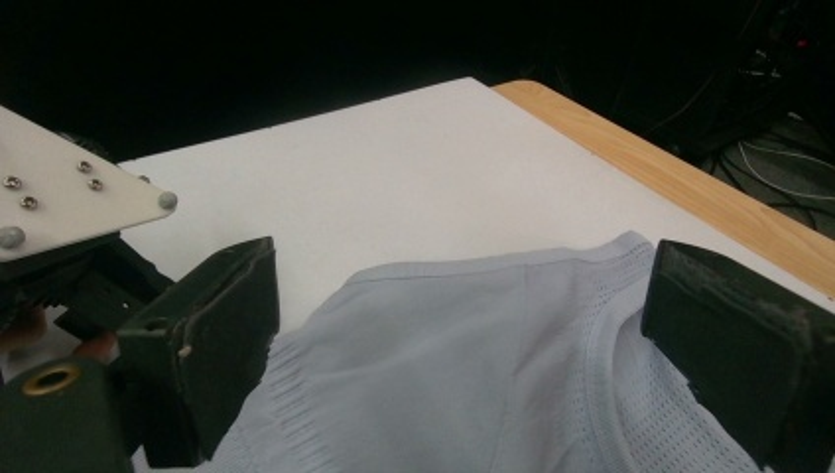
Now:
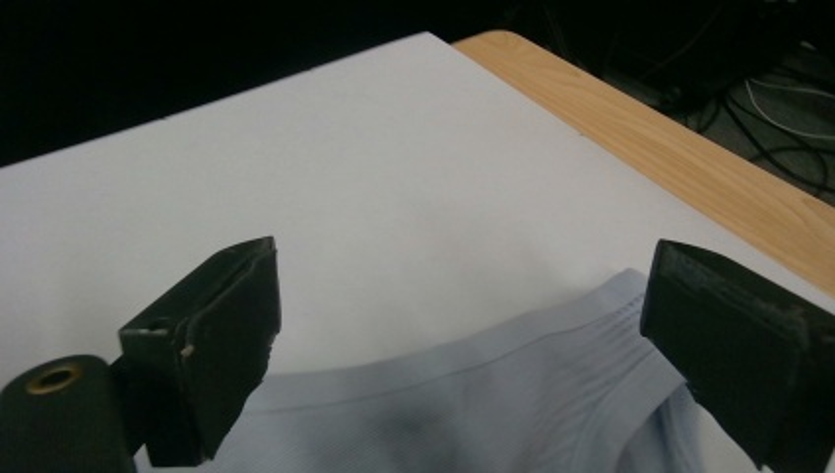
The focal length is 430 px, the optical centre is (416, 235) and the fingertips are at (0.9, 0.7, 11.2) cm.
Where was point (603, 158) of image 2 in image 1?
[609, 170]
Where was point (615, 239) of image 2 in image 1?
[620, 224]
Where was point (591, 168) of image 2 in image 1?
[601, 176]
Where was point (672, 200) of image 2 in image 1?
[662, 201]
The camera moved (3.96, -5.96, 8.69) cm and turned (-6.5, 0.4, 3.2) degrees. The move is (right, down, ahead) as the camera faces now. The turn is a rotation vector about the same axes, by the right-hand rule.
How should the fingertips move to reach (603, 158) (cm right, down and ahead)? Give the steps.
Same point in image 1: (609, 170)
Lens distortion: small
Without the rotation = (609, 170) rotated by (6.5, -0.4, -3.2) degrees = (605, 108)
Disparity in y = 108 - 158 = -50 px
Pixels from centre = 108 - 235 = -127 px
Depth = (focal length * move down - pixels from centre * move ahead) / disparity = (430 * (-5.96) - (-127) * 8.69) / (-50) = (-2562.8 - (-1103.63)) / (-50) = -1459.17 / (-50) = 29.2 cm
Right of the camera = (x - centre x) * depth / focal length = (603 - 416) * 29.2 / 430 = 12.7 cm
Down from the camera = (y - centre y) * depth / focal length = (158 - 235) * 29.2 / 430 = -5.2 cm
From the fingertips = (right, down, depth) - fingertips = (12.7, -5.2, 29.2) - (0.9, 0.7, 11.2) = (11.8, -5.9, 18.0) cm
Would the fingertips close on that exact spot? no
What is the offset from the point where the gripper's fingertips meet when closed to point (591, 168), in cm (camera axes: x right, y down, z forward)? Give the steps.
Same point in image 1: (601, 176)
Lens distortion: small
Without the rotation = (601, 176) rotated by (6.5, -0.4, -3.2) degrees = (597, 115)
Disparity in y = 115 - 168 = -53 px
Pixels from centre = 115 - 235 = -120 px
Depth = (focal length * move down - pixels from centre * move ahead) / disparity = (430 * (-5.96) - (-120) * 8.69) / (-53) = (-2562.8 - (-1042.8)) / (-53) = -1520 / (-53) = 28.7 cm
Right of the camera = (x - centre x) * depth / focal length = (591 - 416) * 28.7 / 430 = 11.7 cm
Down from the camera = (y - centre y) * depth / focal length = (168 - 235) * 28.7 / 430 = -4.5 cm
From the fingertips = (right, down, depth) - fingertips = (11.7, -4.5, 28.7) - (0.9, 0.7, 11.2) = (10.8, -5.2, 17.5) cm
Would the fingertips close on that exact spot? no
